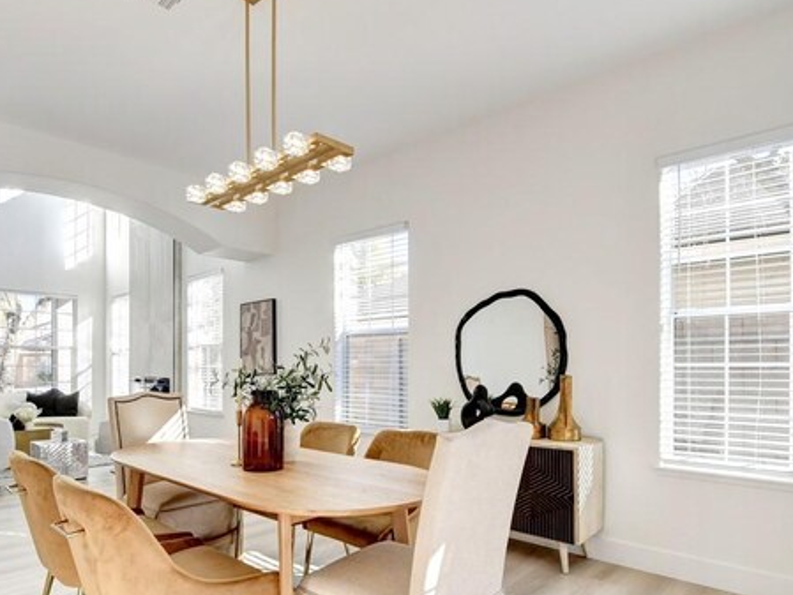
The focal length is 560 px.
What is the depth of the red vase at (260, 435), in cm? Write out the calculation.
Edge pixels: (262, 389), (262, 472)
Actual size: about 35.1 cm
Apparent size = 472 - 389 = 83 px
Distance = focal length * actual size / apparent size = 560 * 35.1 / 83 = 236.8 cm
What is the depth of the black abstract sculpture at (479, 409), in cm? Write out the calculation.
Edge pixels: (459, 416), (492, 398)
Actual size: about 23.8 cm
Apparent size = sqrt((492 - 459)^2 + (416 - 398)^2) = 38 px
Distance = focal length * actual size / apparent size = 560 * 23.8 / 38 = 350.7 cm
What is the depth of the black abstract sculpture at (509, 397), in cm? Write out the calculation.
Edge pixels: (491, 399), (528, 399)
Actual size: about 23.4 cm
Apparent size = 528 - 491 = 37 px
Distance = focal length * actual size / apparent size = 560 * 23.4 / 37 = 354.2 cm
